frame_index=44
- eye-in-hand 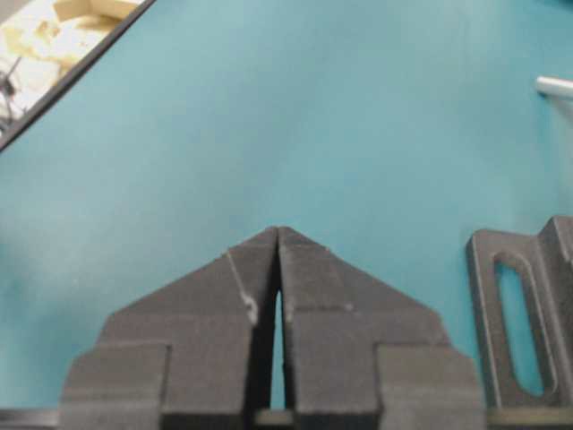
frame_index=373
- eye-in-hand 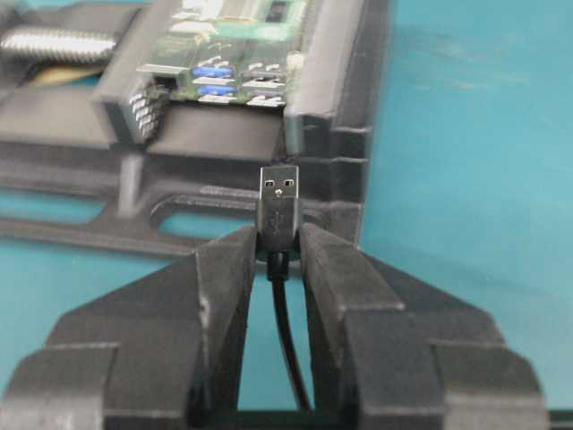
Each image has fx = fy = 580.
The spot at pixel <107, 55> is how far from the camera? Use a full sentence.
The estimated depth of the spot at pixel <107, 55> from the camera is 23.9 cm.
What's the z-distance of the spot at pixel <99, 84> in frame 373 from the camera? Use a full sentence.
The distance between the lens and the spot at pixel <99, 84> in frame 373 is 21.6 cm.
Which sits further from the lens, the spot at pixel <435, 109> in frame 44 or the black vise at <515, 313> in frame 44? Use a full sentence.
As for the black vise at <515, 313> in frame 44 and the spot at pixel <435, 109> in frame 44, the farther away is the spot at pixel <435, 109> in frame 44.
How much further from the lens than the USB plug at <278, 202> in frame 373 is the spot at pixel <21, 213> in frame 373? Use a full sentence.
The front-to-back separation from the USB plug at <278, 202> in frame 373 back to the spot at pixel <21, 213> in frame 373 is 8.8 cm.
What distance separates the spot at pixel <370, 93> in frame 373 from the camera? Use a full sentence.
In camera coordinates, the spot at pixel <370, 93> in frame 373 has a depth of 21.3 cm.
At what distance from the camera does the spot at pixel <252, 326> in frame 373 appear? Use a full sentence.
The distance from the camera to the spot at pixel <252, 326> in frame 373 is 21.0 cm.
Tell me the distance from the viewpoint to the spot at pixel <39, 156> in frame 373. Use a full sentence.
The spot at pixel <39, 156> in frame 373 lies at roughly 24.4 cm from the camera.
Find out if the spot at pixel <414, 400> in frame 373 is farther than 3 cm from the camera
yes
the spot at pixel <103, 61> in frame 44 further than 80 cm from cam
no
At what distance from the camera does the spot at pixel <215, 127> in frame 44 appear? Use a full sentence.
The scene depth at the spot at pixel <215, 127> in frame 44 is 31.9 cm.
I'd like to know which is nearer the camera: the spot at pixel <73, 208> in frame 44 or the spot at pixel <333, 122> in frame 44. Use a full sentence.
Weighing the spot at pixel <73, 208> in frame 44 against the spot at pixel <333, 122> in frame 44 for camera distance, the nearer is the spot at pixel <73, 208> in frame 44.
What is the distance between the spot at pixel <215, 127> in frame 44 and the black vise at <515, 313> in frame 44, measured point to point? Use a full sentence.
The 3D distance between the spot at pixel <215, 127> in frame 44 and the black vise at <515, 313> in frame 44 comes to 17.9 cm.
